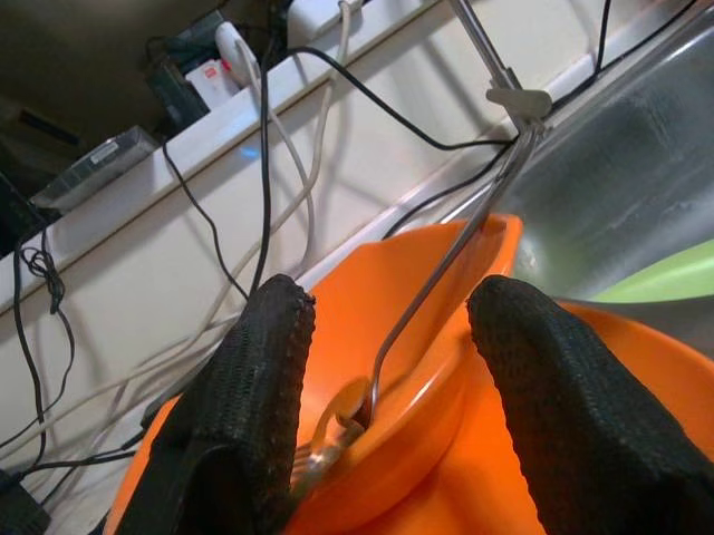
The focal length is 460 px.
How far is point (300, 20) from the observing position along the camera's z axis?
480 mm

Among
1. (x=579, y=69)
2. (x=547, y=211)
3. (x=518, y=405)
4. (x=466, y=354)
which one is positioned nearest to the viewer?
(x=518, y=405)

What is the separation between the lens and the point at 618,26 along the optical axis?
2.005ft

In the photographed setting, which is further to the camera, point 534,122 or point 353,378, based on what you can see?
point 534,122

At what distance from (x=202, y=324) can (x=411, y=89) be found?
379 mm

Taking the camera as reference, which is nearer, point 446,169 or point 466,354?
point 466,354

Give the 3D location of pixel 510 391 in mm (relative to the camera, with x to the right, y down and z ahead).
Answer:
(29, 23, 86)

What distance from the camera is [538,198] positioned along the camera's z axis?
1.568 feet

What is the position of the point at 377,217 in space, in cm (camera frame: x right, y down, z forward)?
(2.1, -6.9, 56.3)

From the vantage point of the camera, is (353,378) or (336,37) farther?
(336,37)

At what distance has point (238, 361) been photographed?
71 millimetres

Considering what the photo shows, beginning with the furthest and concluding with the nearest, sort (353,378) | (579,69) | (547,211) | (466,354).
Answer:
(579,69)
(547,211)
(353,378)
(466,354)

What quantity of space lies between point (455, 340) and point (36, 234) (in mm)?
504

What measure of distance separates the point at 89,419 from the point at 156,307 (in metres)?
0.146

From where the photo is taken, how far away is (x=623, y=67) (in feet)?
1.851

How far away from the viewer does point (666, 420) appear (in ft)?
0.205

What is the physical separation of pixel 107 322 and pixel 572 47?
27.09 inches

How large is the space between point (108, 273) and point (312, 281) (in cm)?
23.3

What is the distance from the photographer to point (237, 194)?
52.9 centimetres

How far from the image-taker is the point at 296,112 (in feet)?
1.751

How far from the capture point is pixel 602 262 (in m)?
0.488

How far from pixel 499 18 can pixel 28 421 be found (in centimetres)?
74.8

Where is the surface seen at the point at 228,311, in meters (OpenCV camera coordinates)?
(-0.152, 0.044, 0.518)
